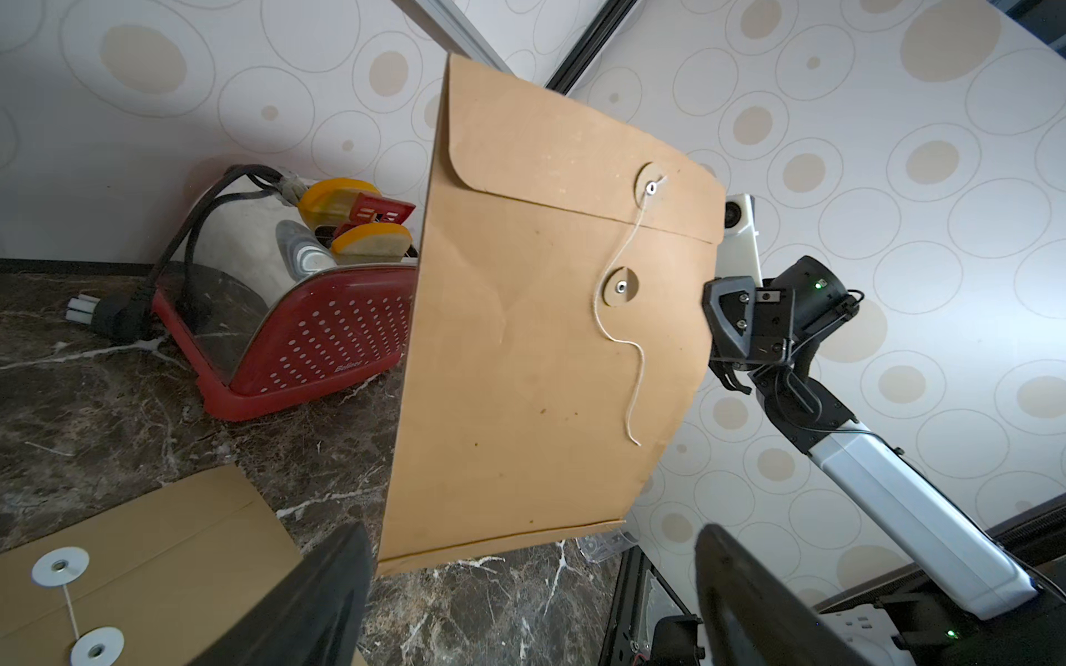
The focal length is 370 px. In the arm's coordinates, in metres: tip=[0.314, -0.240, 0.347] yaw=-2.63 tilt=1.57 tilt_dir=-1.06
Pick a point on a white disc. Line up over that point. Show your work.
White disc: pixel (97, 644)
Spot straight below the gripper: below the picture
Offset right in the picture ≈ -0.093 m
Offset up in the picture ≈ 0.071 m
Picture right, in the arm's axes = (cos(yaw), sin(yaw)) = (cos(-2.63), sin(-2.63)) = (-0.872, -0.490)
Picture up, in the arm's axes = (-sin(yaw), cos(yaw)) = (0.490, -0.872)
Move = offset right × picture right + offset up × picture up = -0.093 × (-0.872, -0.490) + 0.071 × (0.490, -0.872) = (0.116, -0.016) m
New position = tip + move = (0.314, -0.240) + (0.116, -0.016) = (0.430, -0.256) m
Distance to move = √(0.116² + (-0.016)²) = 0.117 m
Lined up to begin with (within 0.02 m)? 0.117 ≥ 0.02, so no
